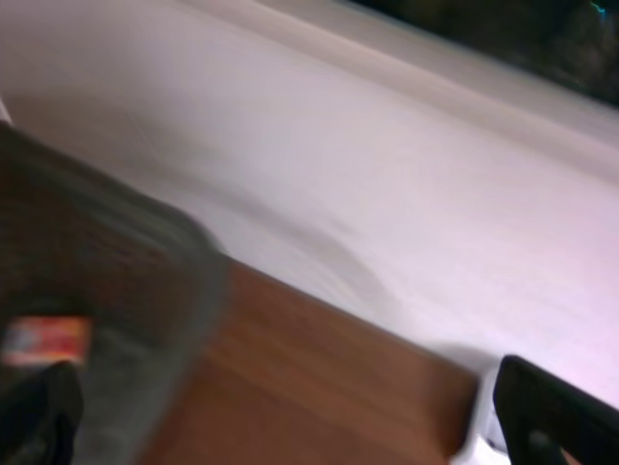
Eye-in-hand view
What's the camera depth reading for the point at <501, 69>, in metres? 0.337 m
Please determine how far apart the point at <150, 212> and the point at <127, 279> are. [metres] 0.111 m
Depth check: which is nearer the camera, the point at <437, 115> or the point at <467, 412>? The point at <437, 115>
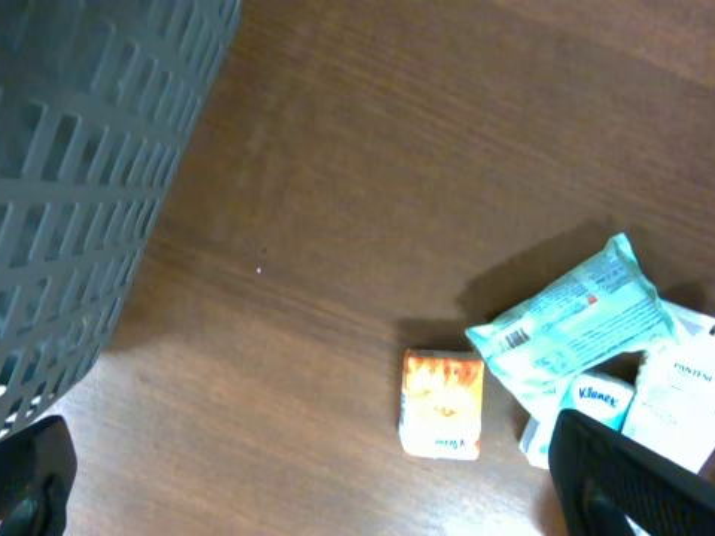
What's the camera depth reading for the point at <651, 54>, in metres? 0.353 m
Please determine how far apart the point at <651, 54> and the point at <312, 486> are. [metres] 0.406 m
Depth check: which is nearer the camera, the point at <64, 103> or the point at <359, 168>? The point at <64, 103>
